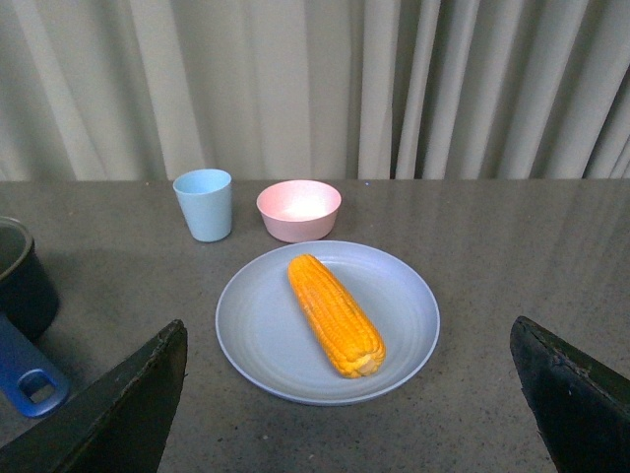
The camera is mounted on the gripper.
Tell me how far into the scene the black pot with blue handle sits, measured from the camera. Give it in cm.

39.4cm

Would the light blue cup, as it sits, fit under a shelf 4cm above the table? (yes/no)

no

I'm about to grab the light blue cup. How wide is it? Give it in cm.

6.8cm

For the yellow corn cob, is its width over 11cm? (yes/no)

no

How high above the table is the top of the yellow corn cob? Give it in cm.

5.0cm

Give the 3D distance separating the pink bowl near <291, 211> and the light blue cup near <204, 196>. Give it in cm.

15.0cm

